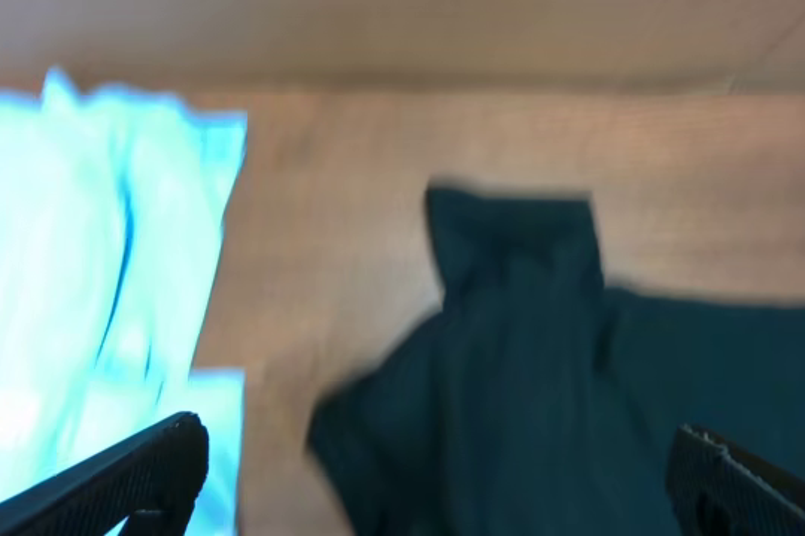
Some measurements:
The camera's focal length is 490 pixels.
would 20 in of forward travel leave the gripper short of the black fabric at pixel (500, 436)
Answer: no
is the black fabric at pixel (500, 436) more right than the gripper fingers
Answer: yes
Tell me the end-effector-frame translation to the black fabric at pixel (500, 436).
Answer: 1.8 in to the right; 7.8 in down; 7.8 in forward
